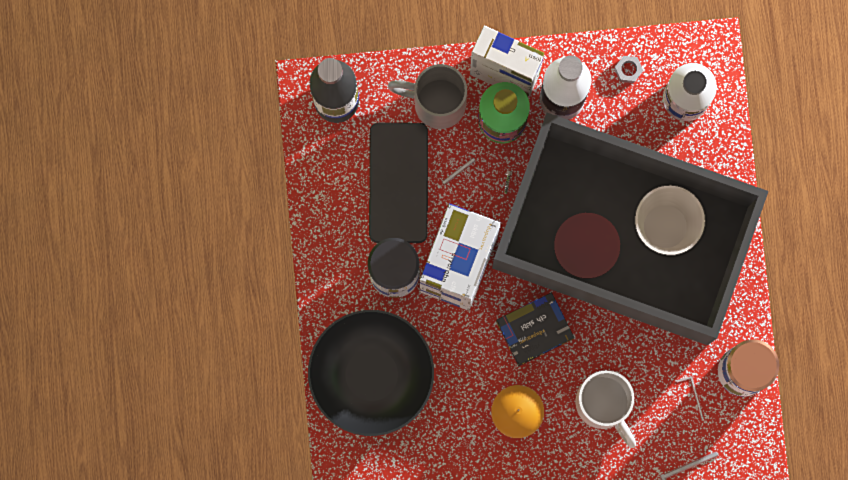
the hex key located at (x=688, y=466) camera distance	3.53 meters
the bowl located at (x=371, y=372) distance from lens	3.55 meters
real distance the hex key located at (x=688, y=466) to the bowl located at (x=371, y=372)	0.43 meters
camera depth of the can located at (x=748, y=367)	3.43 meters
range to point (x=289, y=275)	4.48 meters
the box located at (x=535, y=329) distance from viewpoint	3.53 meters
